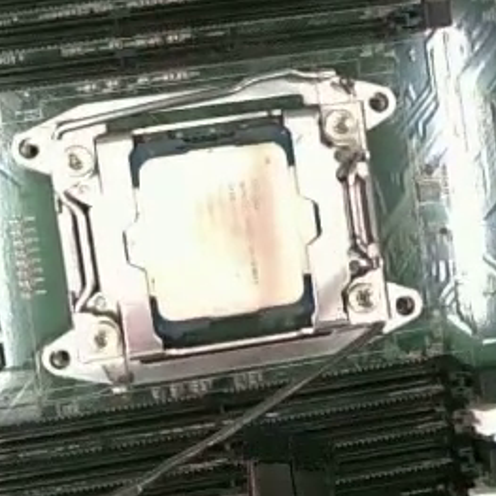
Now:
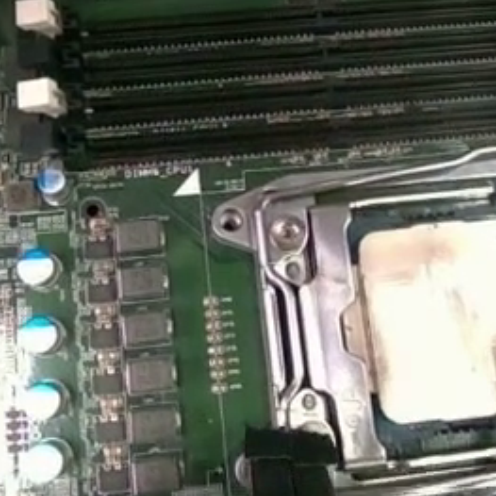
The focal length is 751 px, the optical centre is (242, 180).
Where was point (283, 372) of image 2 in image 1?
[78, 279]
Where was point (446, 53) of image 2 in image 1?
out of view
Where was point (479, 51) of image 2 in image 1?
out of view
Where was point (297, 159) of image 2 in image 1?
[90, 87]
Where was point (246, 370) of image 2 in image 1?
[49, 278]
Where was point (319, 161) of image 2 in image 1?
[111, 88]
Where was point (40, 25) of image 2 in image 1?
out of view
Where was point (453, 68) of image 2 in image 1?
out of view
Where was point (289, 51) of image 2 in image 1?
out of view
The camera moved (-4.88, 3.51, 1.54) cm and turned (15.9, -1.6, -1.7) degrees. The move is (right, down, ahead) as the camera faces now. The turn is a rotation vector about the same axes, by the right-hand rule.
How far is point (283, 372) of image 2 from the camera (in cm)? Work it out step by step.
Same point in image 1: (78, 279)
Lens distortion: small
With the camera's turn undone = (78, 279) rotated by (-15.9, 1.6, 1.7) degrees = (82, 499)
Shift in x = 82 - 283 = -201 px
Pixels from centre = 82 - 242 = -160 px
Depth = (focal length * move right - pixels from centre * move ahead) / shift = (751 * (-4.88) - (-160) * 1.54) / (-201) = (-3664.88 - (-246.4)) / (-201) = -3418.48 / (-201) = 17.0 cm
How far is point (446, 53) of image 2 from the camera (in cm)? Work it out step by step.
Same point in image 1: out of view, so can't triangulate
Estimated depth: about 19.2 cm
